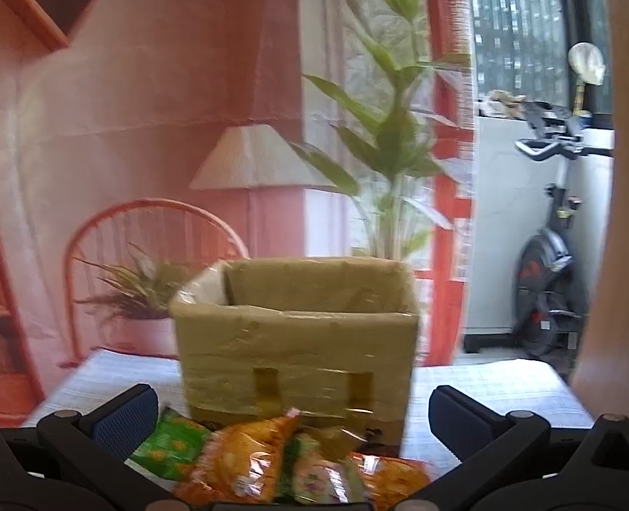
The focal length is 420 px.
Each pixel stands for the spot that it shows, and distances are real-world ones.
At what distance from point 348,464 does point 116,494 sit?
16.30 inches

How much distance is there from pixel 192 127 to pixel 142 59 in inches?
6.72

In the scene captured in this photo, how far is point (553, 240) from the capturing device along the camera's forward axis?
1376mm

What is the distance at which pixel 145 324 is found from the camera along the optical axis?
837 millimetres

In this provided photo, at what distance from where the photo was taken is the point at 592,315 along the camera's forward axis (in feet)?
2.087

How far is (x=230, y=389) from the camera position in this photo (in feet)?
1.639

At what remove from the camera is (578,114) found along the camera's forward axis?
160.4cm

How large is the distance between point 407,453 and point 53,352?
0.775 m

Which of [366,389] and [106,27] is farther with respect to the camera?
[106,27]

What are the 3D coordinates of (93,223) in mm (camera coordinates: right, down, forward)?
(-436, -70, 759)

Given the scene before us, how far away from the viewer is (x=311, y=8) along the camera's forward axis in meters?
0.733

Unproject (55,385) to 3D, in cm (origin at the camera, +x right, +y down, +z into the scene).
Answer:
(-60.3, 29.7, 82.1)

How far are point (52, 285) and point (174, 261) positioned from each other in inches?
11.05

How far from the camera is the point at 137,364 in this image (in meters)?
0.772

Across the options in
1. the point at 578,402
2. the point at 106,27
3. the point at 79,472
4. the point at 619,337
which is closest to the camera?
the point at 79,472

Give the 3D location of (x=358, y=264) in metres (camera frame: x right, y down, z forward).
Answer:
(0.066, 0.013, 0.642)

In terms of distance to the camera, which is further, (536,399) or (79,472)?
(536,399)

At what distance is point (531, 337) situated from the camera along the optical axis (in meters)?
1.524

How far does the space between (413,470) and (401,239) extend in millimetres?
559

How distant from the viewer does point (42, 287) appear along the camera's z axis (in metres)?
0.767

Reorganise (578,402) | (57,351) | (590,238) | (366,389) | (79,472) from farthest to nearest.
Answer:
(590,238) → (57,351) → (578,402) → (366,389) → (79,472)

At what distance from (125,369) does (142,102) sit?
0.519 meters
